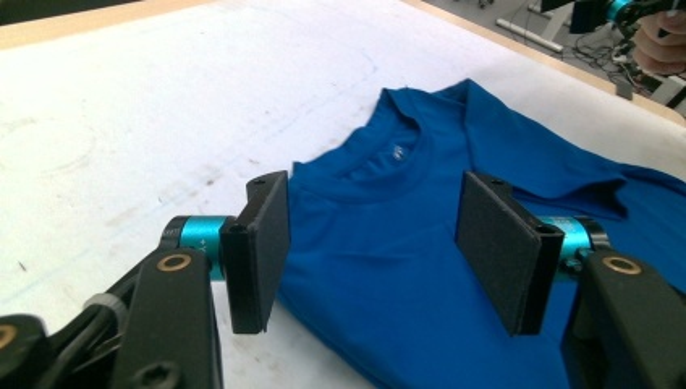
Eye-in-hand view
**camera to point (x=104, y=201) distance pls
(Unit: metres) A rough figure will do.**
0.19m

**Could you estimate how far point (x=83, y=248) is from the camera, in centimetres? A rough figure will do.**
17cm

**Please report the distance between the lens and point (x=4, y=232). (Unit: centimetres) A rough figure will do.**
17cm

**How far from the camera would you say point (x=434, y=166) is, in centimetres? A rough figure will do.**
26cm

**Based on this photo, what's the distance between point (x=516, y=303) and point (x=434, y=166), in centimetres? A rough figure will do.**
19cm

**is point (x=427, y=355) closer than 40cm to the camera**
yes

